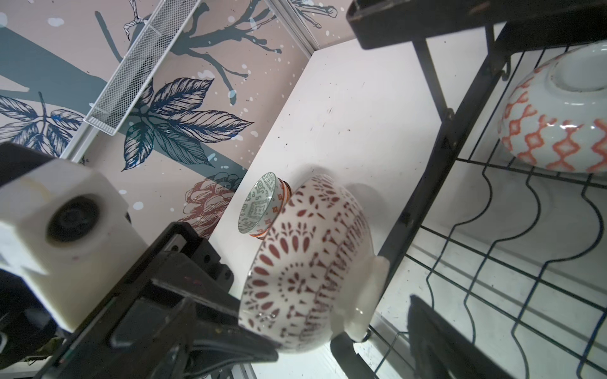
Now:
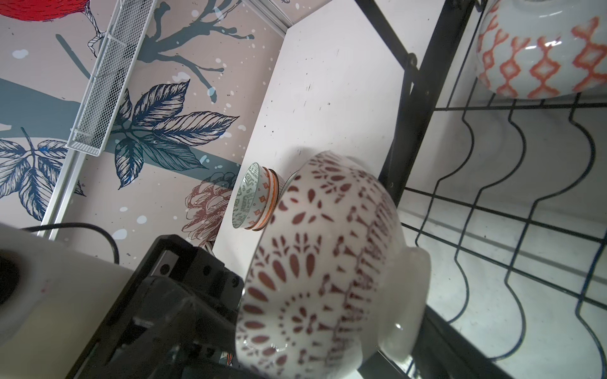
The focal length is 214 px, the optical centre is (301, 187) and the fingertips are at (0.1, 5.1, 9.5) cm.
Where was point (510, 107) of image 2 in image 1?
[528, 172]
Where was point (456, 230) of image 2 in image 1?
[467, 276]
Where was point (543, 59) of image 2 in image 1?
[566, 139]
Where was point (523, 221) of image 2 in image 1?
[533, 279]
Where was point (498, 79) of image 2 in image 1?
[521, 146]
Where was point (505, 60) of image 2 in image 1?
[531, 131]
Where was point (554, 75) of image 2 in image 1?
[573, 154]
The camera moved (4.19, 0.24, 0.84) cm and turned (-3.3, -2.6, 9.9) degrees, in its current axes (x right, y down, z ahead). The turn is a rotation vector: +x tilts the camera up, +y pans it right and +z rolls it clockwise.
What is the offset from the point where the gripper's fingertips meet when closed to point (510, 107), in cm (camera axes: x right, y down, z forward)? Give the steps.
Same point in image 1: (528, 172)
Lens distortion: small
With the camera's turn undone = (528, 172) rotated by (3.3, 2.6, -9.9) degrees = (545, 116)
Disparity in x = 545 - 510 = 35 px
Pixels from centre = 545 - 301 = 244 px
Depth = (focal length × move right - pixels from centre × move ahead) / disparity = (214 × 4.19 - 244 × 0.84) / 35 = (896.66 - 204.96) / 35 = 691.7 / 35 = 19.8 cm
Right of the camera ≈ 19.5 cm
Down from the camera ≈ -6.9 cm
From the fingertips = (right, down, depth) - fingertips = (19.5, -6.9, 19.8) - (0.1, 5.1, 9.5) = (19.4, -12.0, 10.3) cm
Between the fingers? no
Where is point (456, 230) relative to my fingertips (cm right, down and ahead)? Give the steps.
Same point in image 1: (467, 276)
Lens distortion: small
With the camera's turn undone = (467, 276) rotated by (3.3, 2.6, -9.9) degrees = (492, 234)
Disparity in x = 492 - 456 = 36 px
Pixels from centre = 492 - 301 = 191 px
Depth = (focal length × move right - pixels from centre × move ahead) / disparity = (214 × 4.19 - 191 × 0.84) / 36 = (896.66 - 160.44) / 36 = 736.22 / 36 = 20.5 cm
Right of the camera ≈ 14.9 cm
Down from the camera ≈ 3.9 cm
From the fingertips = (right, down, depth) - fingertips = (14.9, 3.9, 20.5) - (0.1, 5.1, 9.5) = (14.8, -1.2, 11.0) cm
Between the fingers? no
